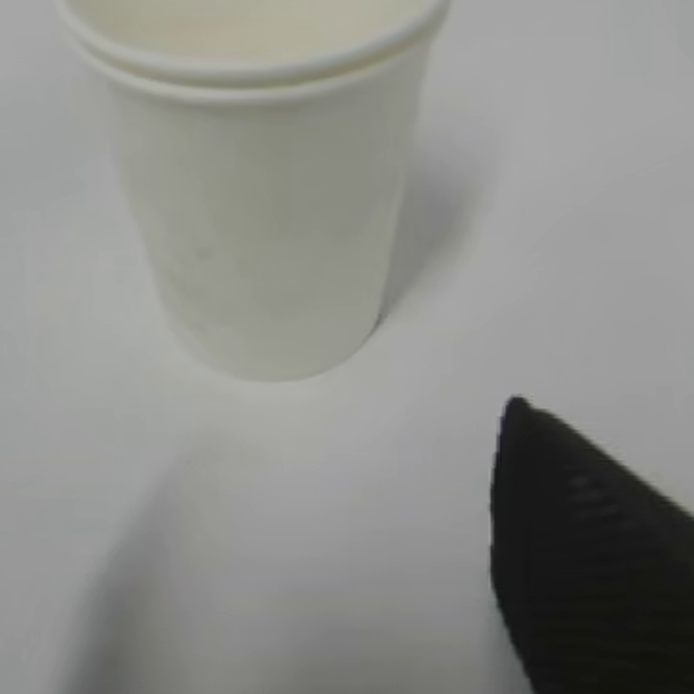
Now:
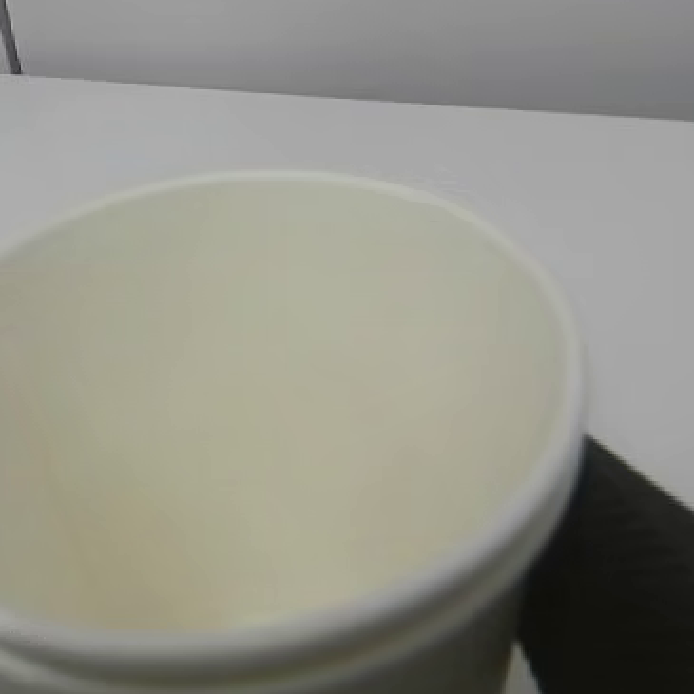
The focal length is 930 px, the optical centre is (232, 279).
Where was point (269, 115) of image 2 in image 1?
out of view
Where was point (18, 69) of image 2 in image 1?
out of view
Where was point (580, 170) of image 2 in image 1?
out of view
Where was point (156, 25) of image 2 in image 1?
out of view
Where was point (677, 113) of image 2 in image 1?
out of view
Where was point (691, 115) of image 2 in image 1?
out of view
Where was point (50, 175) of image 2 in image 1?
out of view
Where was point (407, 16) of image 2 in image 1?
out of view
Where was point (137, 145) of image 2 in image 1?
out of view
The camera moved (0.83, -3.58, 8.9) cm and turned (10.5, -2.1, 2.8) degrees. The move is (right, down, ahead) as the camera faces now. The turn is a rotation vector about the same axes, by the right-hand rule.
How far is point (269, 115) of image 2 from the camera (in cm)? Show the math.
Match in image 1: out of view, so can't triangulate
Estimated depth ≈ 37.3 cm
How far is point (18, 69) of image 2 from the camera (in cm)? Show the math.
Match in image 1: out of view, so can't triangulate
Estimated depth ≈ 46.5 cm
